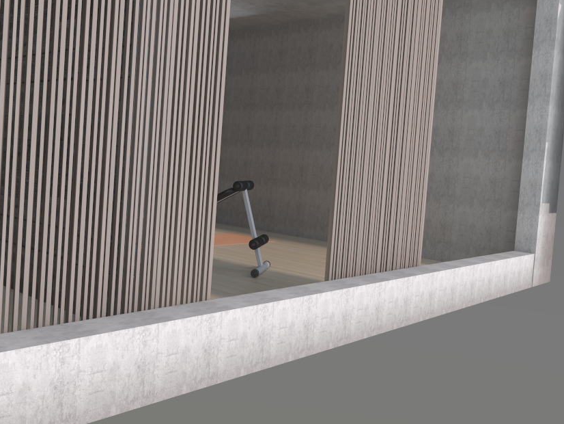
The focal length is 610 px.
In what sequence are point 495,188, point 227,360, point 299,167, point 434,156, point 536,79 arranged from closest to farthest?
point 227,360 < point 536,79 < point 495,188 < point 434,156 < point 299,167

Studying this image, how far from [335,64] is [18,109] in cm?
578

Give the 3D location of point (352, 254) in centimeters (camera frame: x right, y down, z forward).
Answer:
(43, 25, 366)

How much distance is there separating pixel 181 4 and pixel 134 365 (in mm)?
1455

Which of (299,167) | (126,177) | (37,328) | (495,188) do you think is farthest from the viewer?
(299,167)

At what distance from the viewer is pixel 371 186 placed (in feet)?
12.4

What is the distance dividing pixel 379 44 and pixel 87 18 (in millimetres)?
1999

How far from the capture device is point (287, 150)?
790cm

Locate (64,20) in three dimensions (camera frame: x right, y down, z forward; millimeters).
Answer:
(-768, -673, 2112)

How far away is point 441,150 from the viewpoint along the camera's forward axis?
6.51 meters

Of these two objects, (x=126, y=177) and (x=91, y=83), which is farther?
(x=126, y=177)

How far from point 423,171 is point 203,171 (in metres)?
2.06

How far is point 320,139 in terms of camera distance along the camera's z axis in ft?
24.8

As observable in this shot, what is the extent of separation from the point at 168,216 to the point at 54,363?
0.78 m

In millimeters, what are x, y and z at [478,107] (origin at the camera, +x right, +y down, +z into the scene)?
(2032, -1081, 6234)

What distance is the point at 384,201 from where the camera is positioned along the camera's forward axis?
3884 mm

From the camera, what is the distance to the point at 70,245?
2.26 m

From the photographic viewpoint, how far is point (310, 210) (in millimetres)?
7672

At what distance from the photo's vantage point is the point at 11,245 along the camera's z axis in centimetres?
206

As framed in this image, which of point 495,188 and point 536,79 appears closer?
point 536,79

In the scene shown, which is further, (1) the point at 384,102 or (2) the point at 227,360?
(1) the point at 384,102

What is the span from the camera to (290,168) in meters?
7.88

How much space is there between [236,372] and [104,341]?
28.8 inches
